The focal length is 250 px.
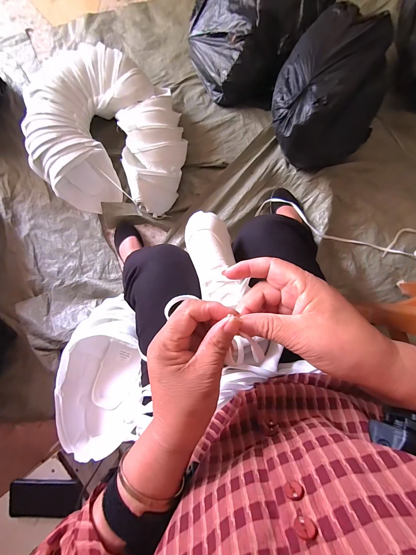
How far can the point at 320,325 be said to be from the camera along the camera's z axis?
19.9 centimetres

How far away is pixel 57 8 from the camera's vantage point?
3.111ft

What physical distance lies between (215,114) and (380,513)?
103.4 centimetres

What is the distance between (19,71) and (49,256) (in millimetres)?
737

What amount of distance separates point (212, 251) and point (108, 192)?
66.0 cm

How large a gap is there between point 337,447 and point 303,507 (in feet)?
0.162

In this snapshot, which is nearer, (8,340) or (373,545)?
(373,545)

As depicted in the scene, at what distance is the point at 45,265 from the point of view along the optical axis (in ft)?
2.803

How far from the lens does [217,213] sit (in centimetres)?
83.1

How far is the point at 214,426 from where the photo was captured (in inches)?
11.35

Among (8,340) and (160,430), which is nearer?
(160,430)

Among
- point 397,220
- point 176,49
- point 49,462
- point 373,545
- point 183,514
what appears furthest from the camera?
point 176,49

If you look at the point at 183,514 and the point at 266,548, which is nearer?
the point at 266,548

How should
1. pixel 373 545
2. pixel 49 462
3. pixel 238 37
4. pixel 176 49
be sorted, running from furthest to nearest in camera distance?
pixel 176 49, pixel 238 37, pixel 49 462, pixel 373 545

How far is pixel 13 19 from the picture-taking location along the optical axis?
96.8cm

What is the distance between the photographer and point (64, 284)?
2.777ft

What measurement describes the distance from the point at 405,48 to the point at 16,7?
4.678 ft

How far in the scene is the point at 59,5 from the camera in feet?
3.101

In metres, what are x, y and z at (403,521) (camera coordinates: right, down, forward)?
(0.111, 0.139, 0.141)

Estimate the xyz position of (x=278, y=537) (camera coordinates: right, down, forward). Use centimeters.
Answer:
(4.4, 16.3, 15.6)

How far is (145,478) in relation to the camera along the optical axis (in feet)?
0.684

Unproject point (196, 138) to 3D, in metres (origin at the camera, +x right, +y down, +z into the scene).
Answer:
(-0.039, -0.480, 0.862)

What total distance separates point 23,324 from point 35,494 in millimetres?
464
